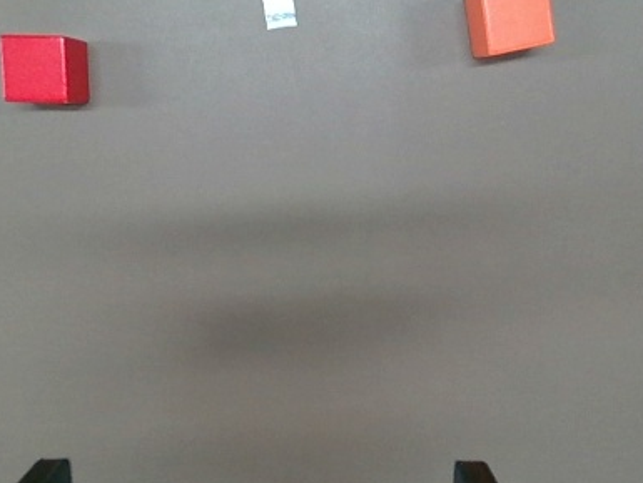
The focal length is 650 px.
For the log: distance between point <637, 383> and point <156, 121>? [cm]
Around 48.4 centimeters.
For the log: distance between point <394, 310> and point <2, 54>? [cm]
Around 37.3 centimeters.
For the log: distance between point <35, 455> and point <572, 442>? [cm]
Around 49.7 centimeters.
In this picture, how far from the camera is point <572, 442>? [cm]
Around 60.5 centimeters.
